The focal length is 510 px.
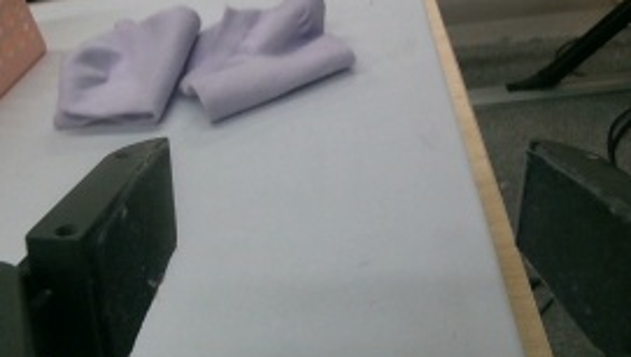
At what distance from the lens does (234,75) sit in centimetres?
25.3

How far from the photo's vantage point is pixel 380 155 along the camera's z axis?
0.207m

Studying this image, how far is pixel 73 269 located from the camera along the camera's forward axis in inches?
2.66

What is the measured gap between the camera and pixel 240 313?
0.161 meters

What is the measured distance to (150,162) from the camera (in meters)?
0.089

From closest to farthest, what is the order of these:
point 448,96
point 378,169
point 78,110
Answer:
point 378,169 → point 448,96 → point 78,110

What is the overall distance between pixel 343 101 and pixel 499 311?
0.421 ft

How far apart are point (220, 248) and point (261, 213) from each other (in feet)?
0.068

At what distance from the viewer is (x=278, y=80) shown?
0.252m

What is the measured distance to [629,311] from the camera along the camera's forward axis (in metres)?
0.072

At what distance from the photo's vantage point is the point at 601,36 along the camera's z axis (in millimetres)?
1234

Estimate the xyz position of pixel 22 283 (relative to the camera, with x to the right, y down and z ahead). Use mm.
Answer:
(-38, 13, 65)

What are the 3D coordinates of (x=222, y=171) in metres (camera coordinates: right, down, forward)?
(-0.040, -0.003, 0.219)

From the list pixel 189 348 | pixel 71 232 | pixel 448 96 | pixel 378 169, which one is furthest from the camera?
pixel 448 96

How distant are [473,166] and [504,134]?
1.153 m

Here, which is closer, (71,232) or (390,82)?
(71,232)

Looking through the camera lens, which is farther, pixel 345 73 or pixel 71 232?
pixel 345 73

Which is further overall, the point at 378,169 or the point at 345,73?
the point at 345,73

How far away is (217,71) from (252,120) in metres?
0.043

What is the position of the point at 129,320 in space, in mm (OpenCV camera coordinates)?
(-29, 22, 79)

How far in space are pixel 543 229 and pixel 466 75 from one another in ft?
4.859

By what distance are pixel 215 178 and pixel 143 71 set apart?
0.327 ft

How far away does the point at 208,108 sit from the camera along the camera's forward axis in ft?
0.794
